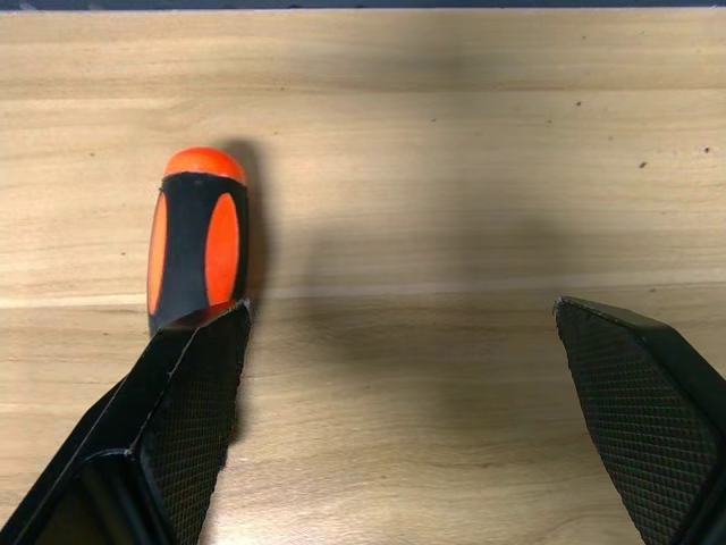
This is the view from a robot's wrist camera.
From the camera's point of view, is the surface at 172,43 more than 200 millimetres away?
No
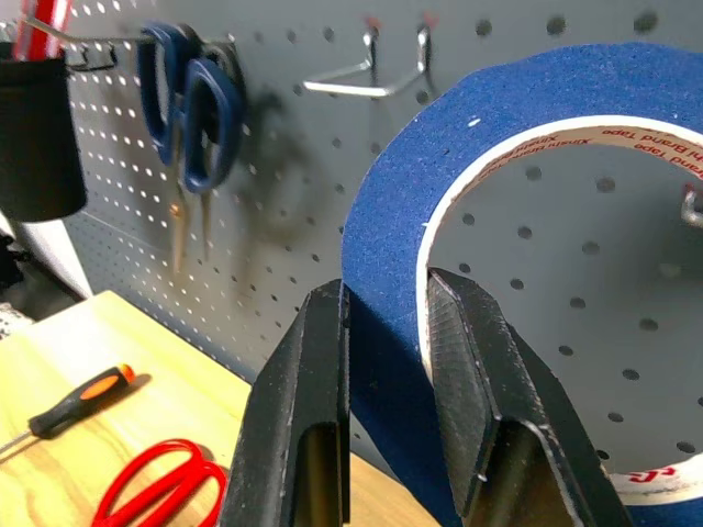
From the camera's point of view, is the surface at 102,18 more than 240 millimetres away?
Yes
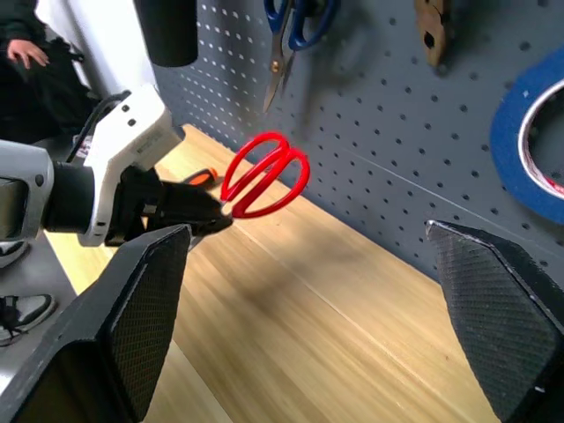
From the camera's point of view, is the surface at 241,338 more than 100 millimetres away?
Yes
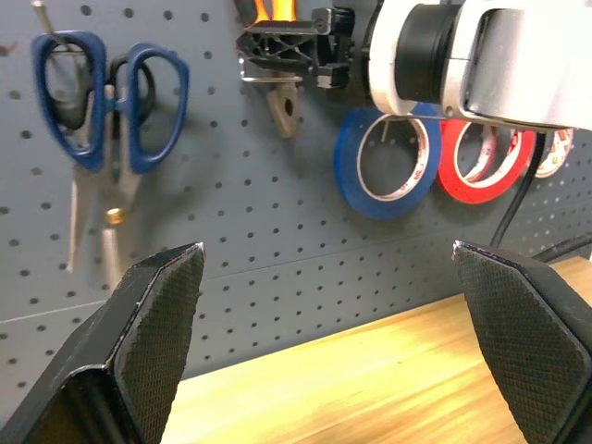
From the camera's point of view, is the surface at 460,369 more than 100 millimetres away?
Yes
